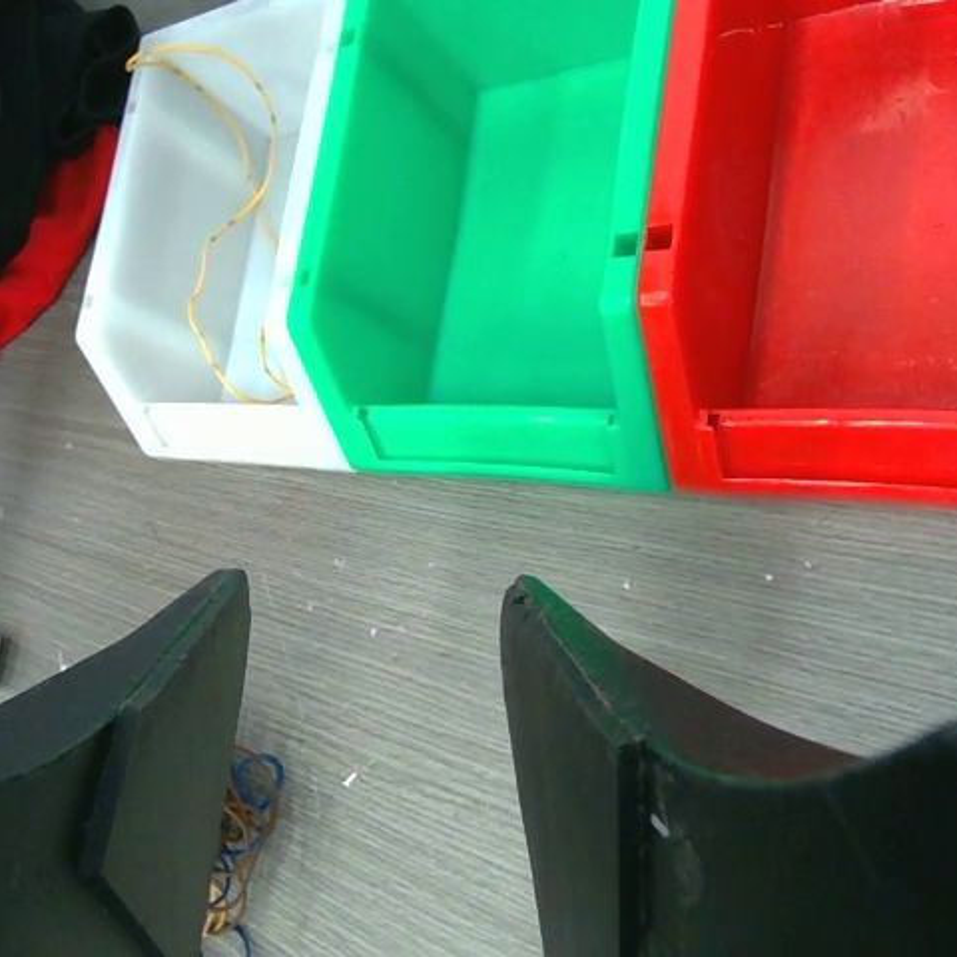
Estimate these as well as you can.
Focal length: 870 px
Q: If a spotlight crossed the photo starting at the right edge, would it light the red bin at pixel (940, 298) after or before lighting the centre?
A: before
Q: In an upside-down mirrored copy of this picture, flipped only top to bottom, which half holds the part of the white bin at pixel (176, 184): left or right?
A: left
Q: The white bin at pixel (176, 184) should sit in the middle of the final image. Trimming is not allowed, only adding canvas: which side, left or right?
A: left
